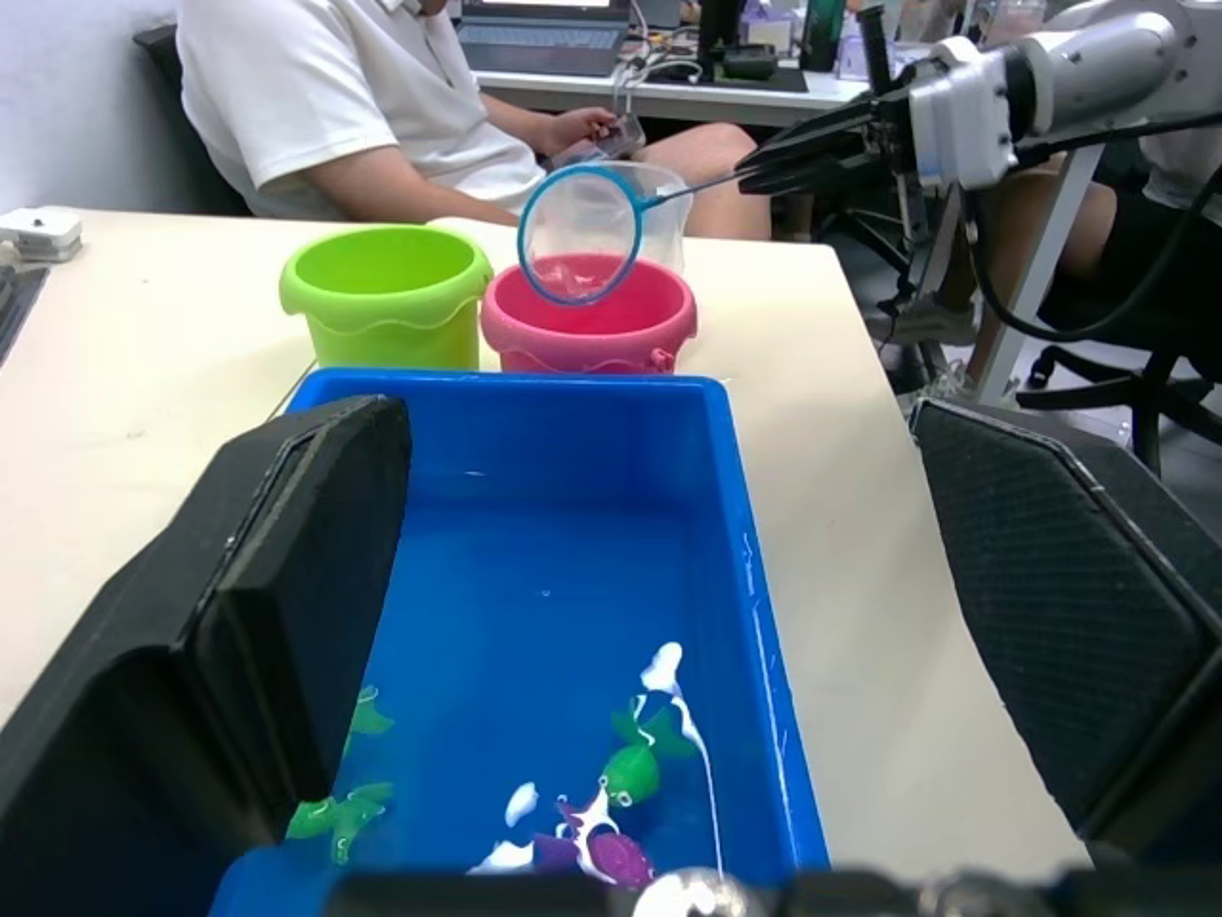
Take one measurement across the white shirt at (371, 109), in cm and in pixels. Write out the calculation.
True size ≈ 34.2 cm
Edge pixels: (186, 109), (485, 109)
Size in pixels = 485 - 186 = 299 px
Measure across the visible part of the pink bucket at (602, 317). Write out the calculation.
True size ≈ 10.6 cm
Edge pixels: (482, 317), (695, 317)
Size in pixels = 695 - 482 = 213 px
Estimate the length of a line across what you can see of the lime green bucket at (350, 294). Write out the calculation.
True size ≈ 10.3 cm
Edge pixels: (281, 293), (477, 298)
Size in pixels = √((477 - 281)² + (298 - 293)²) = 196 px
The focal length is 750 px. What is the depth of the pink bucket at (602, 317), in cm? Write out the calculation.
Distance = focal length · true size / size in pixels = 750 · 10.6 / 213 = 37.3 cm
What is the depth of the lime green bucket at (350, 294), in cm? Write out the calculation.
Distance = focal length · true size / size in pixels = 750 · 10.3 / 196 = 39.4 cm
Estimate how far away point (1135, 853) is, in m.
0.063
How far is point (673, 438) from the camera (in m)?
0.341
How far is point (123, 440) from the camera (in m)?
0.423
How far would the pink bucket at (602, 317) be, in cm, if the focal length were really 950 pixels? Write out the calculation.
Distance = focal length · true size / size in pixels = 950 · 10.6 / 213 = 47.3 cm
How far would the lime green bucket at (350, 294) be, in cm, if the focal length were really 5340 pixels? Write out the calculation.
Distance = focal length · true size / size in pixels = 5340 · 10.3 / 196 = 280.6 cm
